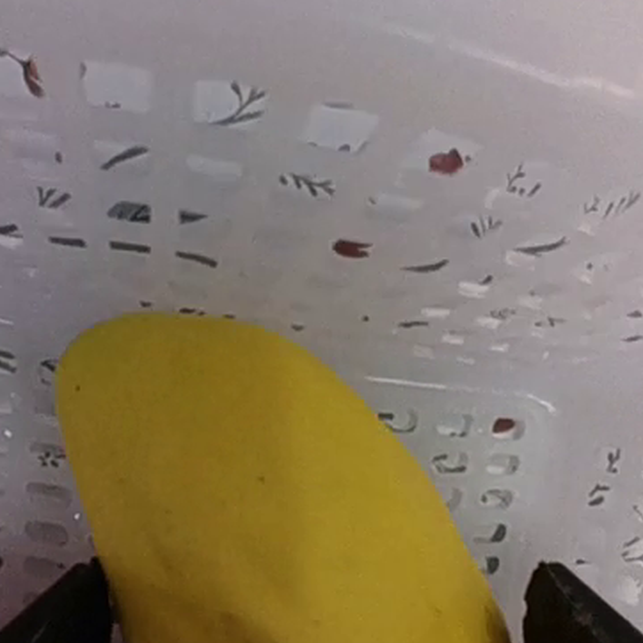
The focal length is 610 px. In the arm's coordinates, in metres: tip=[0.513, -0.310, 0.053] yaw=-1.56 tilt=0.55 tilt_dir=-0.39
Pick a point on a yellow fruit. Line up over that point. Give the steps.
Yellow fruit: at (285, 531)
Where the gripper would land: (318, 598)
Offset right in the picture ~ -0.006 m
Offset up in the picture ~ 0.015 m
Picture right, in the arm's axes = (cos(yaw), sin(yaw)) = (cos(-1.56), sin(-1.56)) = (0.011, -1.000)
Picture up, in the arm's axes = (-sin(yaw), cos(yaw)) = (1.000, 0.011)
Move = offset right * picture right + offset up * picture up = -0.006 * (0.011, -1.000) + 0.015 * (1.000, 0.011) = (0.015, 0.006) m
Target = tip + move = (0.513, -0.310) + (0.015, 0.006) = (0.528, -0.304) m
Length of the move = sqrt(0.015**2 + 0.006**2) = 0.016 m
Lined up before moving (within 0.02 m)? 0.016 < 0.02, so yes
